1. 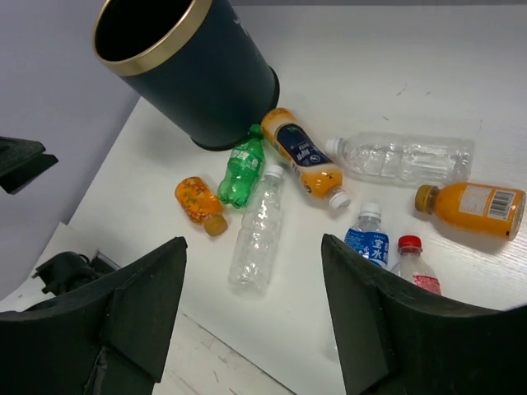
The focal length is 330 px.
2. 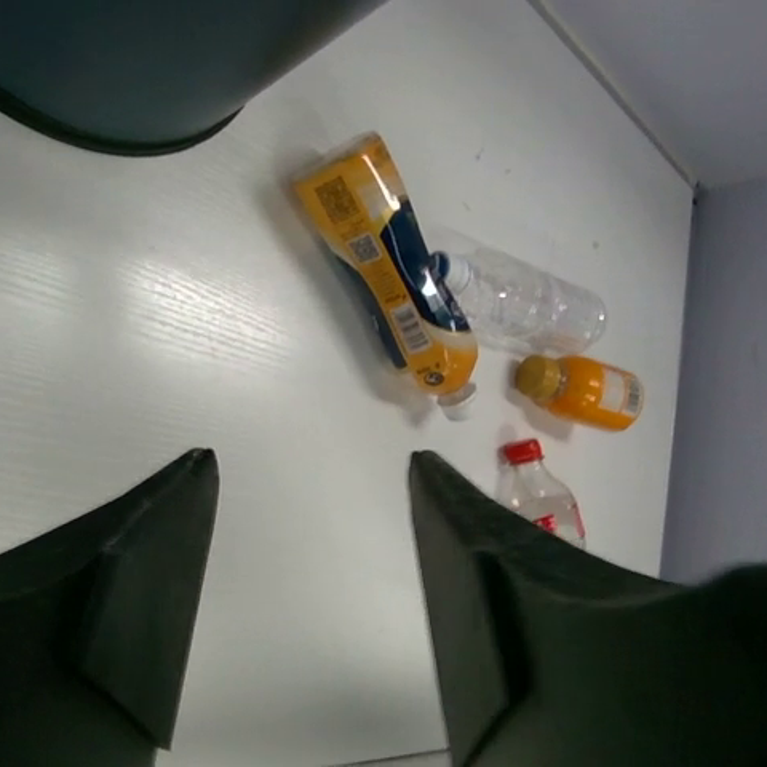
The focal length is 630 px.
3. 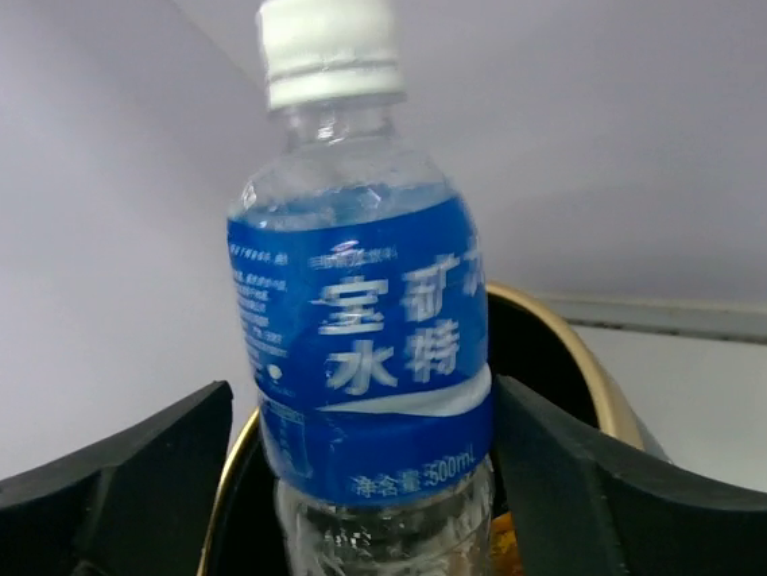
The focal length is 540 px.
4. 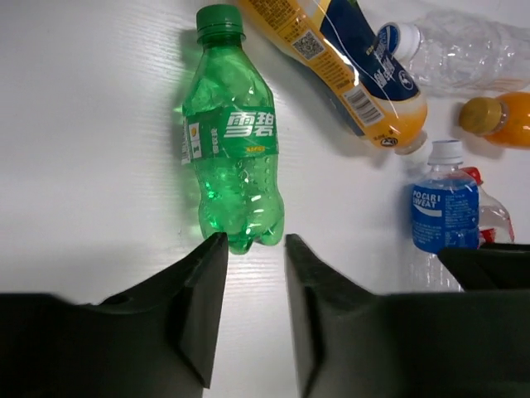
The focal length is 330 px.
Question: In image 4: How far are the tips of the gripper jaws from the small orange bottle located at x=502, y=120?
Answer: The fingertips are 0.347 m from the small orange bottle located at x=502, y=120.

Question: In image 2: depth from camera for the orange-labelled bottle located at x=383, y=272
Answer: The camera is 0.406 m from the orange-labelled bottle located at x=383, y=272.

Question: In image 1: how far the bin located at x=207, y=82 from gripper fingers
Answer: 0.431 m from the fingertips.

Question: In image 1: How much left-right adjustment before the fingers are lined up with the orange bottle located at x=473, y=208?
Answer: It comes to 0.257 m to the right.

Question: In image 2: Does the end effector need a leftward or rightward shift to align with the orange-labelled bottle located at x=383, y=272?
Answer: My answer: right.

